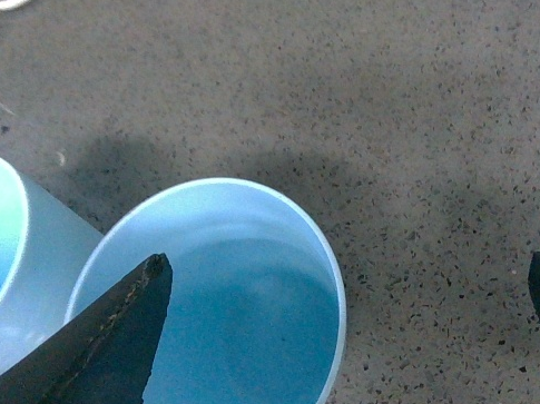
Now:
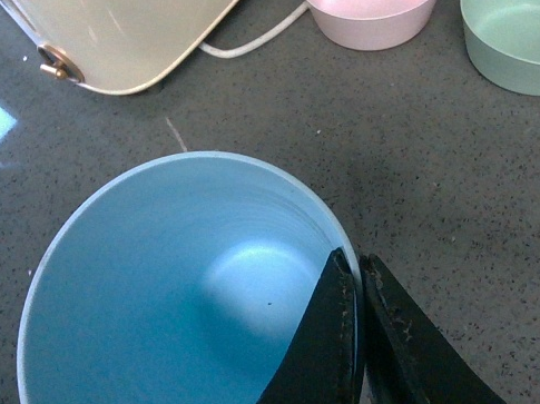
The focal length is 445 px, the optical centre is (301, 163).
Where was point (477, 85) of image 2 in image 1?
out of view
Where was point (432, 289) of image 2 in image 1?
hidden
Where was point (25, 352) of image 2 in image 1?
out of view
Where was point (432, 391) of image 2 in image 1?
on the gripper
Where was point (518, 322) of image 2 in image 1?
[332, 210]
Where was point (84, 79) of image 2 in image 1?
out of view
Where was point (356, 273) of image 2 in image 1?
on the gripper
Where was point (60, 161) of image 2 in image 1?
out of view
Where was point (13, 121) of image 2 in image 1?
out of view
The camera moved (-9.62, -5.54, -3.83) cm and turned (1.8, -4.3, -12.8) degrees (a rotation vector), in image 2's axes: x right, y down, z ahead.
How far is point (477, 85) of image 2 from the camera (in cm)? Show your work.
In image 1: out of view, so can't triangulate
Depth ≈ 32.9 cm
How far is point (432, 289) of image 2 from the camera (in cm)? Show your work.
In image 1: hidden, so can't triangulate
Depth ≈ 26.0 cm
